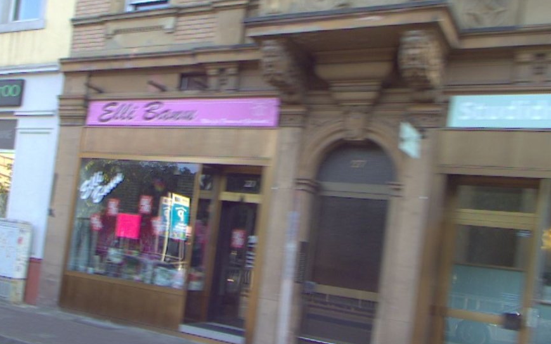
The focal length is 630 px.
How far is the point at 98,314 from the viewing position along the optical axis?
1047 centimetres

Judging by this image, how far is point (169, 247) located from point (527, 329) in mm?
6311

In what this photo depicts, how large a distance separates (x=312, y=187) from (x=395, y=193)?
131 cm

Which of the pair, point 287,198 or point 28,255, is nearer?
point 287,198

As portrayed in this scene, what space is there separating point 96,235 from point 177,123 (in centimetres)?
299

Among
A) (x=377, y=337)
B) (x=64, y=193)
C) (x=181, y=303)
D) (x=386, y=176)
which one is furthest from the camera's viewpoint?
(x=64, y=193)

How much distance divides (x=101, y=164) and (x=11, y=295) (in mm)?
2929

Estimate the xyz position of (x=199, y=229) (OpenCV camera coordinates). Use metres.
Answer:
(-1.39, 0.99, 11.26)

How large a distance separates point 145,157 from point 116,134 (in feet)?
2.70

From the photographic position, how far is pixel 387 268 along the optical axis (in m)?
8.64

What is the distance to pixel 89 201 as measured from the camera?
1154 cm

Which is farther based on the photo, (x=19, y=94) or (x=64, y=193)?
(x=19, y=94)

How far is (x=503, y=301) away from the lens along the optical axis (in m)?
9.69

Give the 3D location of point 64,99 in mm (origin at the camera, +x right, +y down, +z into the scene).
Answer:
(-3929, -1301, 11551)

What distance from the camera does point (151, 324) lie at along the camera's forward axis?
10.0 meters

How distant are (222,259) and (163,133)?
2.28 m

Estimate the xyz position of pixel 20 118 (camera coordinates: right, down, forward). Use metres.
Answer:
(-5.08, -1.05, 12.23)

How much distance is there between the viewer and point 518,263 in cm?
1112

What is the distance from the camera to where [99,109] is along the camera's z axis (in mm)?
11290

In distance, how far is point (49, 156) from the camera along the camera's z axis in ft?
38.6

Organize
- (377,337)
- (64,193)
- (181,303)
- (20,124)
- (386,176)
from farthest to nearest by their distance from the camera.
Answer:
(20,124) > (64,193) > (181,303) > (386,176) > (377,337)

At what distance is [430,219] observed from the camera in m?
8.41
